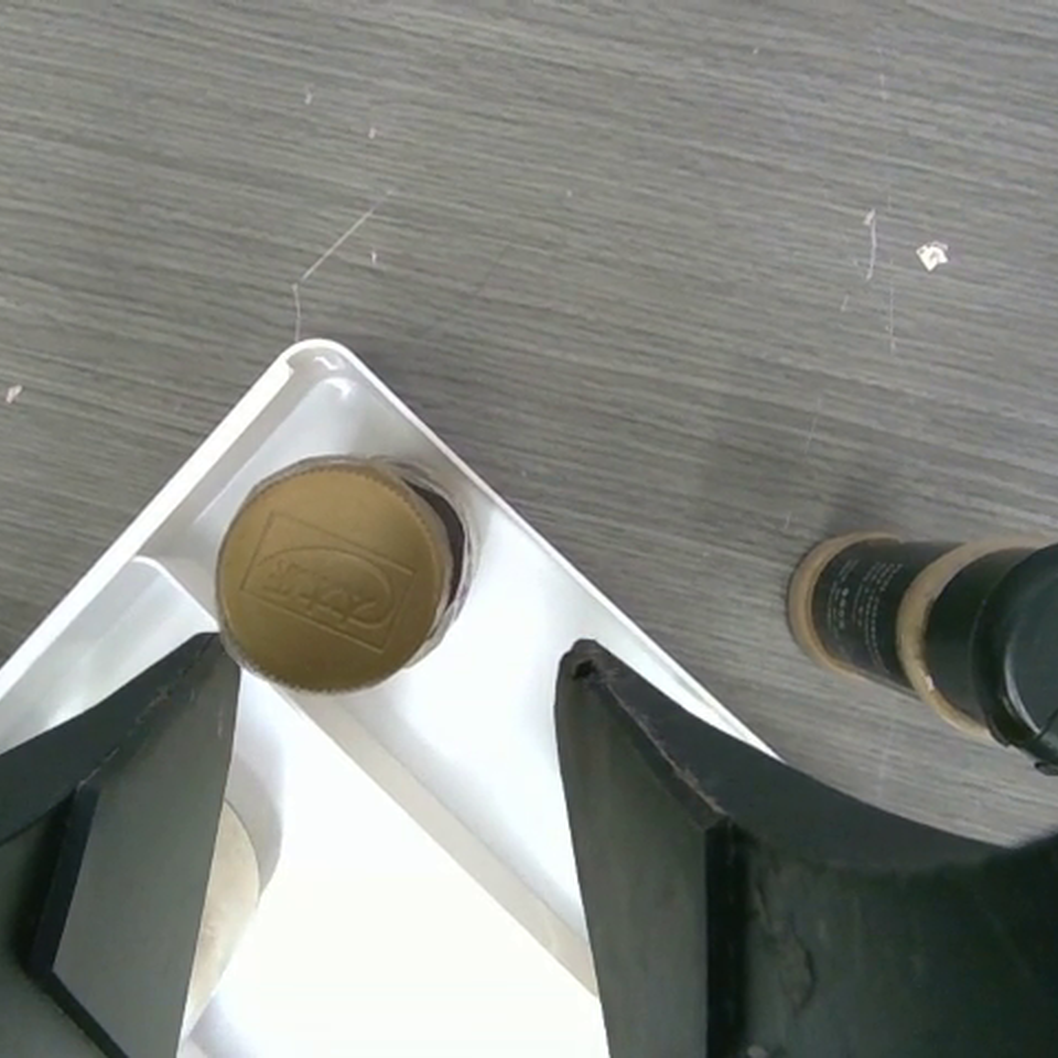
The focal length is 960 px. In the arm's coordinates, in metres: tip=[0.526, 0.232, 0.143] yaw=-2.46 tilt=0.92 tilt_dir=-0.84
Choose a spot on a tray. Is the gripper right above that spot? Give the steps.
Tray: at (435, 743)
Where the gripper would land: (387, 655)
Gap right in the picture: about 0.005 m
Gap up in the picture: about -0.034 m
Picture right, in the arm's axes = (cos(yaw), sin(yaw)) = (cos(-2.46), sin(-2.46)) = (-0.777, -0.630)
Picture up, in the arm's axes = (-sin(yaw), cos(yaw)) = (0.630, -0.777)
Move = gap right * picture right + gap up * picture up = 0.005 * (-0.777, -0.630) + (-0.034) * (0.630, -0.777) = (-0.025, 0.023) m
Target = tip + move = (0.526, 0.232) + (-0.025, 0.023) = (0.501, 0.255) m
Length of the move = sqrt((-0.025)^2 + 0.023^2) = 0.034 m
Lined up (within 0.02 m)? 0.034 >= 0.02, so no
